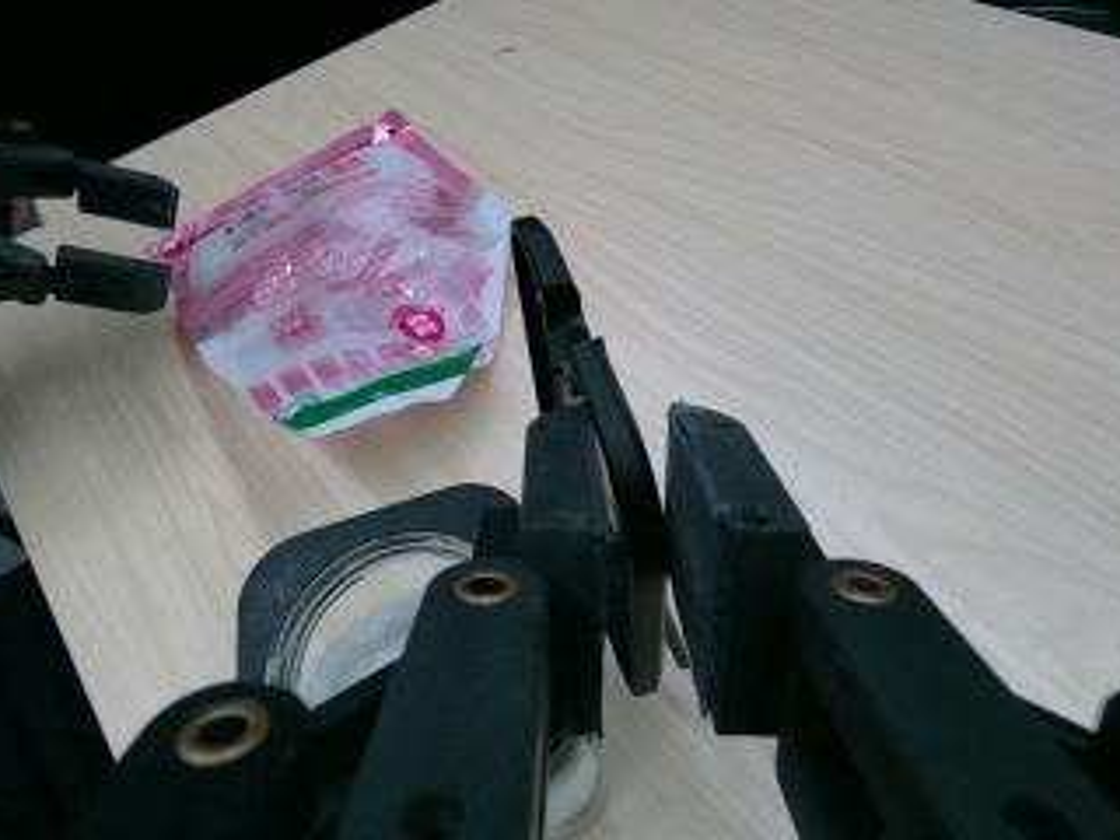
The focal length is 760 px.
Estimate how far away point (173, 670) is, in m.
0.264
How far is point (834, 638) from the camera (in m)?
0.065
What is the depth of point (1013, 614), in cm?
23.8
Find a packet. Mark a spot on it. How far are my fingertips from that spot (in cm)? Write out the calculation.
Where the fingertips would meet: at (622, 477), depth: about 11.2 cm
Packet: at (337, 271), depth: about 35.5 cm
Forward = object depth - fingertip depth = 35.5 - 11.2 = 24.3 cm
Right of the fingertips: about -11.3 cm
Down from the fingertips: about -7.9 cm
Distance = sqrt(forward^2 + right^2 + down^2) = sqrt(24.3^2 + (-11.3)^2 + (-7.9)^2) = 27.9 cm
